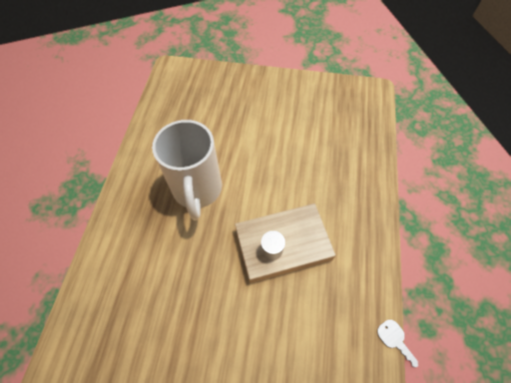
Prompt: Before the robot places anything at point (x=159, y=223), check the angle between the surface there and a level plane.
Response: About 0 deg

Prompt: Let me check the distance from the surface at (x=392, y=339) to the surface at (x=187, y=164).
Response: About 34 centimetres

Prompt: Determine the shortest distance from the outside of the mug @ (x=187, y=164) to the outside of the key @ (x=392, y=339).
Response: About 24 centimetres

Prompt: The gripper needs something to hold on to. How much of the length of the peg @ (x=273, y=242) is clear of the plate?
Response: About 3 centimetres

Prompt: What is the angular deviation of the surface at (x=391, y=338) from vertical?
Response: About 90 deg

